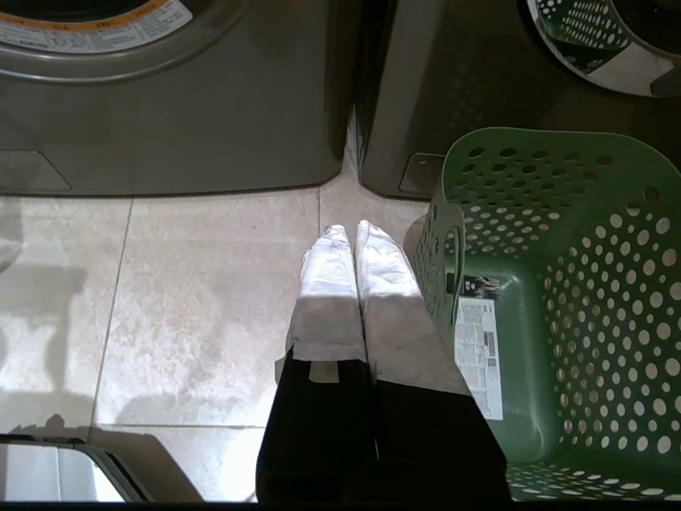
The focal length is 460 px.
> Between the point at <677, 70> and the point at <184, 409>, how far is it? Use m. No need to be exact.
0.77
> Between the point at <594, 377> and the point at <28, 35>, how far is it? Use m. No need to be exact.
0.84
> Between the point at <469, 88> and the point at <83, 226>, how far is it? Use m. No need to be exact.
0.67
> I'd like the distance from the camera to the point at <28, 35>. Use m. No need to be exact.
0.51
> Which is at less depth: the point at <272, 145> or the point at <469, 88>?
point at <469, 88>
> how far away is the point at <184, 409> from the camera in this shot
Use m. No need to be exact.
0.67
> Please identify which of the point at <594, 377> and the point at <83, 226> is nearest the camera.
point at <594, 377>
